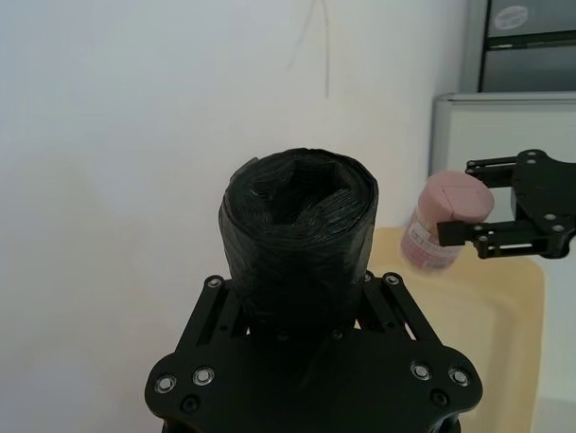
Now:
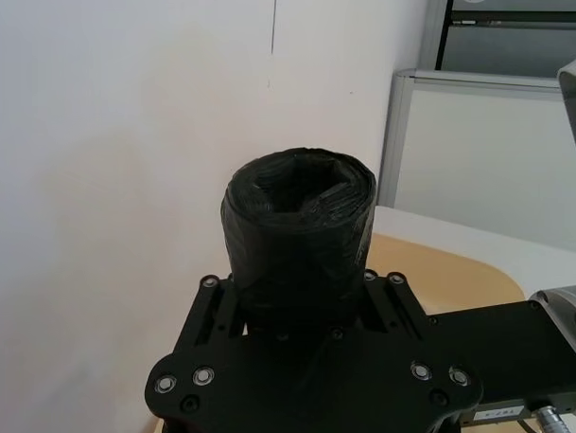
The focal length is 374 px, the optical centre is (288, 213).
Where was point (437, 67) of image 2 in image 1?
[479, 90]
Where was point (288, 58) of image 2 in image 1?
[337, 105]
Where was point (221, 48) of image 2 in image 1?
[290, 107]
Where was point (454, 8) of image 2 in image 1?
[490, 35]
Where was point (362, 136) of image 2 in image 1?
[406, 157]
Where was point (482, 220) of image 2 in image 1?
hidden
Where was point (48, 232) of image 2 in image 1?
[200, 224]
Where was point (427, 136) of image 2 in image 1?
[469, 152]
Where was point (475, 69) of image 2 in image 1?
[515, 87]
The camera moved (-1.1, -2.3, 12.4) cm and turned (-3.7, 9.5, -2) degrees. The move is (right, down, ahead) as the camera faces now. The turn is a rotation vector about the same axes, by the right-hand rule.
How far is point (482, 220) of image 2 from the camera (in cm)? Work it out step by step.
Match in image 1: hidden, so can't triangulate
Depth by eye ≈ 77.3 cm
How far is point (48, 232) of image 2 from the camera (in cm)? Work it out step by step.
Match in image 1: (200, 224)
Lens distortion: small
Without the rotation = (200, 224) rotated by (3.7, -9.5, 2) degrees = (131, 195)
Disparity in x = 131 − 48 = 83 px
Pixels from centre = 131 − 288 = -157 px
Depth = (focal length × move right − pixels from centre × move ahead) ÷ disparity = (374 × (-1.1) − (-157) × 12.4) ÷ 83 = (-411.4 − (-1946.8)) ÷ 83 = 1535.4 ÷ 83 = 18.5 cm
